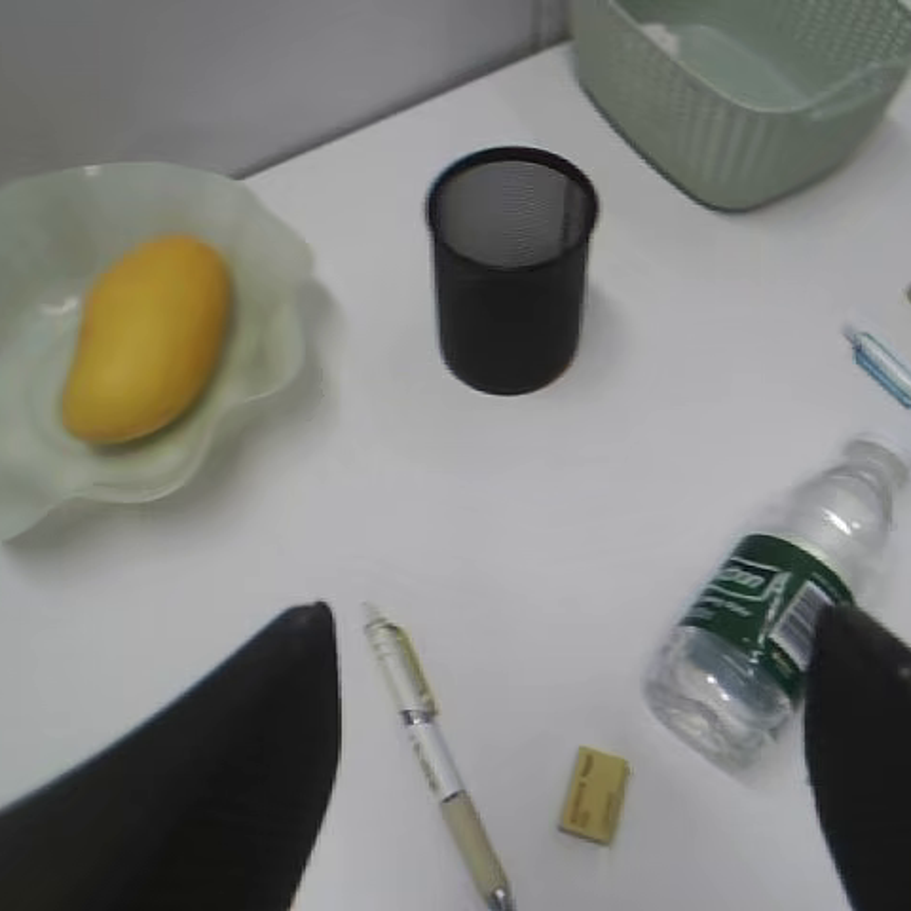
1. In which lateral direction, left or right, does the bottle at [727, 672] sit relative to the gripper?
right
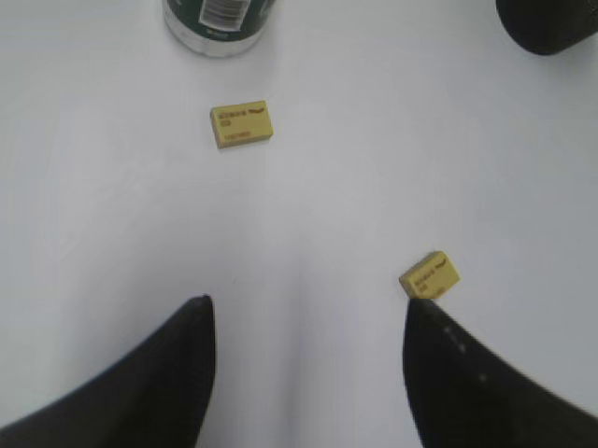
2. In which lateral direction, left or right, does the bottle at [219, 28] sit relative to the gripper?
left
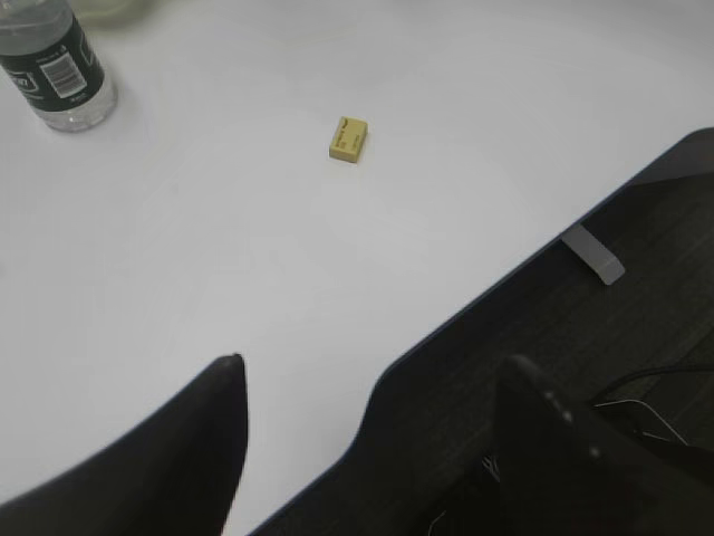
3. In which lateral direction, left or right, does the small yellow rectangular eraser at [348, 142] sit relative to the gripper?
left
